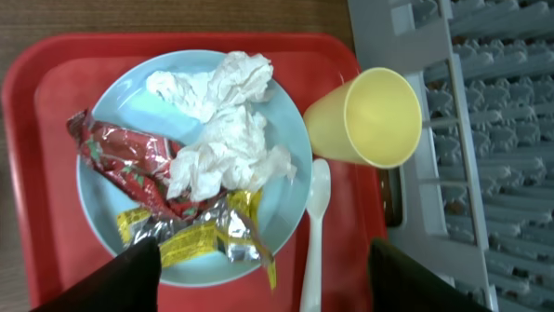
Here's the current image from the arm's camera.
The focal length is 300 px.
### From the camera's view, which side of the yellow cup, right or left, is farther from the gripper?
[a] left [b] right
b

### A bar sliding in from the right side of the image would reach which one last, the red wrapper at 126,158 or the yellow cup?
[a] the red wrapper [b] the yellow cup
a

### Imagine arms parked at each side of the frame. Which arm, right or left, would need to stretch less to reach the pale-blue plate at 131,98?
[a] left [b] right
a

